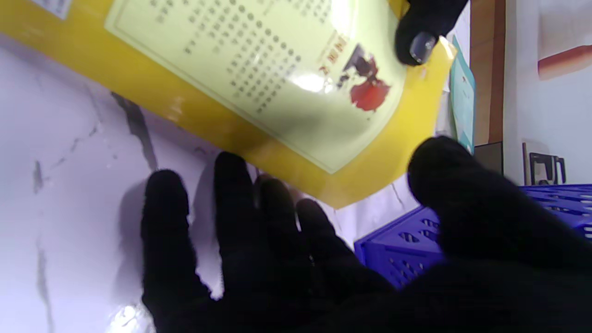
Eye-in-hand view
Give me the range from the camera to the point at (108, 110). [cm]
11.2 centimeters
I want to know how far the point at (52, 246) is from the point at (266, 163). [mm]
97 millimeters
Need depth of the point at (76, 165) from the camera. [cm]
10.3 centimeters
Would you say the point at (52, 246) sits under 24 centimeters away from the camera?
yes
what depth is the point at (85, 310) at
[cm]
10.1 centimeters
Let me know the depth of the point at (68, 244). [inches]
3.9 inches
